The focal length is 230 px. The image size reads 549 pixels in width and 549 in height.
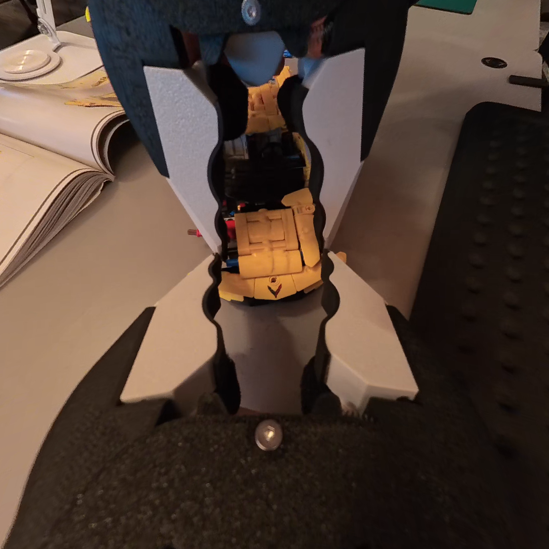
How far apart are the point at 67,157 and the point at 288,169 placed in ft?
0.743

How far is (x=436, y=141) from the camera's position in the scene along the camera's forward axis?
261 millimetres

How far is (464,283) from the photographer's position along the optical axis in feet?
0.522

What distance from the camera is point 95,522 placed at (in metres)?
0.039

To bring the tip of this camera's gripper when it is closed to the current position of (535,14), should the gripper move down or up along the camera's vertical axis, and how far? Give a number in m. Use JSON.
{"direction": "up", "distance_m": 0.471}

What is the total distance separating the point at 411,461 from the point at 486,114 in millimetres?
358

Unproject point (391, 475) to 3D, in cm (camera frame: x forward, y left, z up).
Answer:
(4.4, -2.2, -3.8)

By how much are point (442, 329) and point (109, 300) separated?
233 millimetres

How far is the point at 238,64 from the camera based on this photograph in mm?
96

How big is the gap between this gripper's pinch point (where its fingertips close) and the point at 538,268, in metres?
0.187

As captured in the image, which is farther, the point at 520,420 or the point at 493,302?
the point at 493,302

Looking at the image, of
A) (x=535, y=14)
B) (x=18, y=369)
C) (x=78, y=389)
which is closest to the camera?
(x=78, y=389)

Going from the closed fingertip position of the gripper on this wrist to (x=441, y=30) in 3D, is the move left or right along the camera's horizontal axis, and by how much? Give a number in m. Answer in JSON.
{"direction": "right", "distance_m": 0.288}

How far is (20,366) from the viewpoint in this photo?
153 millimetres

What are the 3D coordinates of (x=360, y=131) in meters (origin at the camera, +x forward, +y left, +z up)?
(0.098, -0.037, 0.061)

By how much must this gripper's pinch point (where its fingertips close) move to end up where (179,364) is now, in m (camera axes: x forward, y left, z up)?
(-0.084, 0.028, -0.041)

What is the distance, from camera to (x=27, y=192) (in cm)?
19.3

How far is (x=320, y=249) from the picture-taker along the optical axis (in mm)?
150

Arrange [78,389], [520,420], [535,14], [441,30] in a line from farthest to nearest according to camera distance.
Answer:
[535,14] > [441,30] > [520,420] > [78,389]

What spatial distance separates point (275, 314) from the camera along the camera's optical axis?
169 mm

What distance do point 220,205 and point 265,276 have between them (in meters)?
0.053

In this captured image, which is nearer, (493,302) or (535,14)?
(493,302)

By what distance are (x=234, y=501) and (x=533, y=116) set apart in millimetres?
404

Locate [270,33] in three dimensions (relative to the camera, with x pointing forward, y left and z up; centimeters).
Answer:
(8.6, 0.2, 9.0)

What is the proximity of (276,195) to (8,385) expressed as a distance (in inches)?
8.50

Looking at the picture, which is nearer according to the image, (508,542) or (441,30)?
(508,542)

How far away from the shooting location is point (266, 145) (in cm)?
17.6
